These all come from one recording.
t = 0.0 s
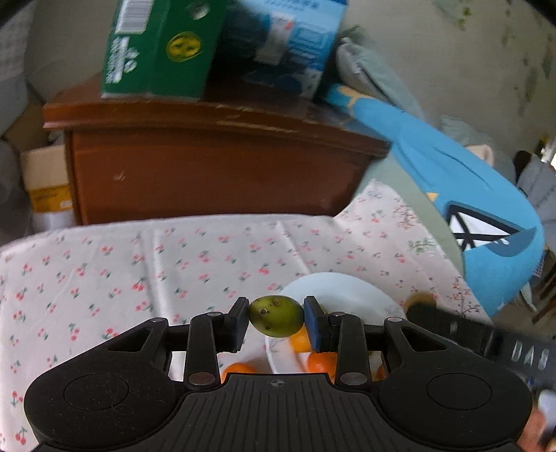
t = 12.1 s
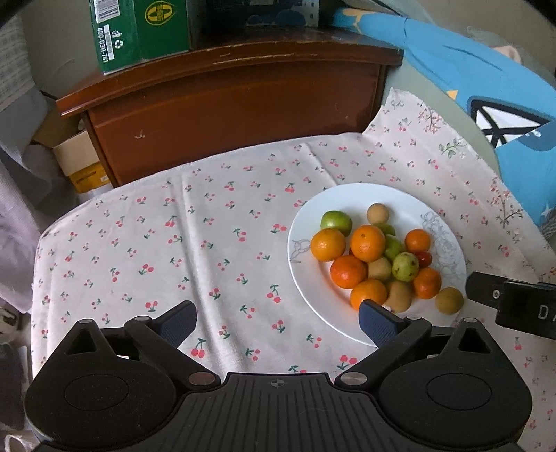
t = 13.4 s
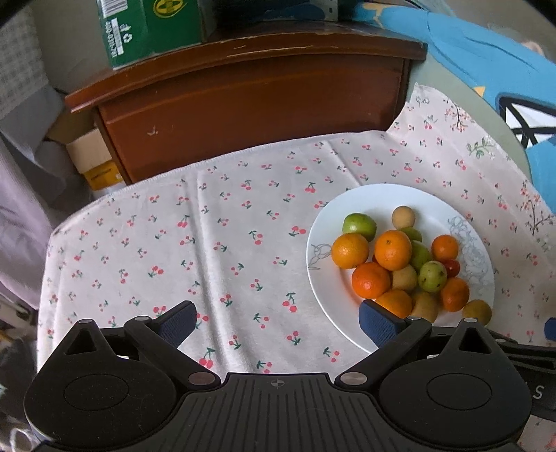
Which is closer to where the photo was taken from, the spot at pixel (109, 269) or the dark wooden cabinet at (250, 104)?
The spot at pixel (109, 269)

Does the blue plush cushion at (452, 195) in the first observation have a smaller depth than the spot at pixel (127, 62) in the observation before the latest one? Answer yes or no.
No

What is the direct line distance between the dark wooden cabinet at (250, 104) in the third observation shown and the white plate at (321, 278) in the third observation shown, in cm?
23.4 cm

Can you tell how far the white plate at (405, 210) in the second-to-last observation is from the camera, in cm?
29.4 cm

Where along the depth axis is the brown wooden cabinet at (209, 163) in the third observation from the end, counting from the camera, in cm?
30.6 cm

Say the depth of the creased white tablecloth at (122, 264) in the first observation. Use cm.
25.8 cm

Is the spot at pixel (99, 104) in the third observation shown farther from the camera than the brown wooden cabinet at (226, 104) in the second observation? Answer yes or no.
No

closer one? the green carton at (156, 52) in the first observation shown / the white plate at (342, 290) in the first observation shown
The green carton

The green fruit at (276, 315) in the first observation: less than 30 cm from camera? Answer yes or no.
Yes

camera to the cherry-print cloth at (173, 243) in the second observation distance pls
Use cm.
27.3 cm

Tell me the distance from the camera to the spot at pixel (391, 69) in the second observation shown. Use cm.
33.3 cm

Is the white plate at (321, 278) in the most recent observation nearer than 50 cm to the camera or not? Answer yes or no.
Yes

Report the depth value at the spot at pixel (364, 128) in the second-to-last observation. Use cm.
41.3 cm

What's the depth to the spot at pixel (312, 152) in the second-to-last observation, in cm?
36.7 cm

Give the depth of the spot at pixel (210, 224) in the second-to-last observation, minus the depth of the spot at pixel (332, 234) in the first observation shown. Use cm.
-13.7 cm

